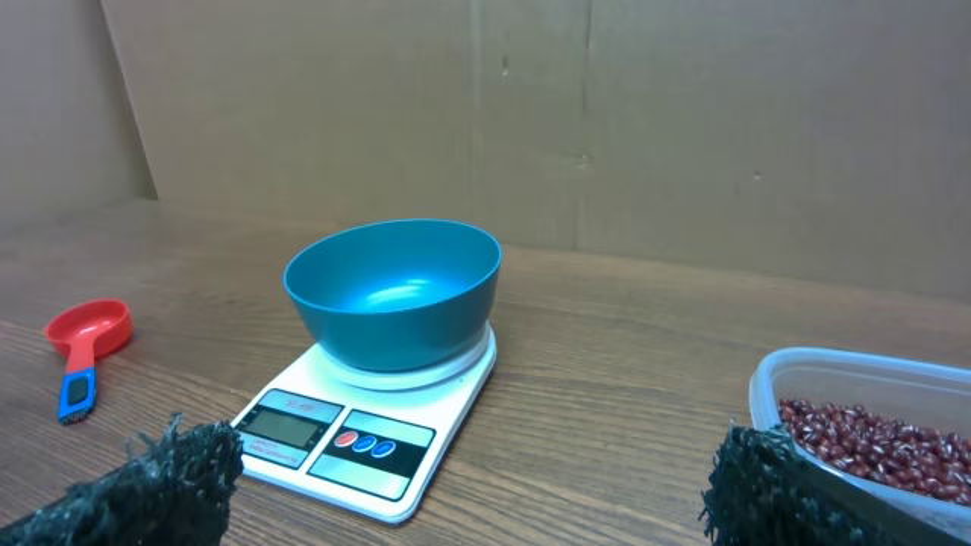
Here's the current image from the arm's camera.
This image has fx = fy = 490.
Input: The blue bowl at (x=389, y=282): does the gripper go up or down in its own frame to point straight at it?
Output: Down.
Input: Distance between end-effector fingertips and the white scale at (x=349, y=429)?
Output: About 26.6 centimetres.
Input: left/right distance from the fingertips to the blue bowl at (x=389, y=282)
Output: 9.0 centimetres left.
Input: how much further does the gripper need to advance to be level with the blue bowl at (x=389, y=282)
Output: About 34.5 centimetres.
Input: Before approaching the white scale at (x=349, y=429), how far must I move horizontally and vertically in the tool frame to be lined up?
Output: 9.1 centimetres left, 16.6 centimetres down.
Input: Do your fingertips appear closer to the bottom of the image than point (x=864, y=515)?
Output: No.
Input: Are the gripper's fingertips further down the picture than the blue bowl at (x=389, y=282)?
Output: Yes.
